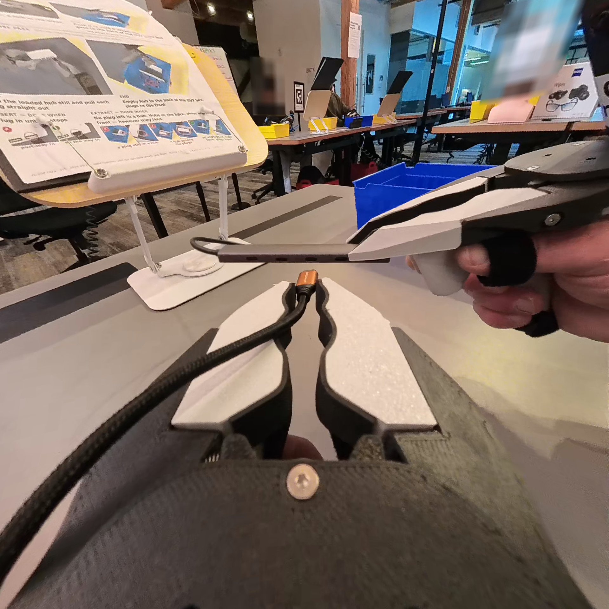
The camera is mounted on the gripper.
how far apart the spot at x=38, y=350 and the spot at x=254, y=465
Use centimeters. 43 cm.
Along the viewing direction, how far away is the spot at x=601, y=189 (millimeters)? 114 mm.
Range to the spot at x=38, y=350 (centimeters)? 32 cm.
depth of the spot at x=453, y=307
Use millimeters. 329 mm.
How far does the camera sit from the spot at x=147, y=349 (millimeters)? 310 mm.
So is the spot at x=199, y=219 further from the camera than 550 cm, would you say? Nope.
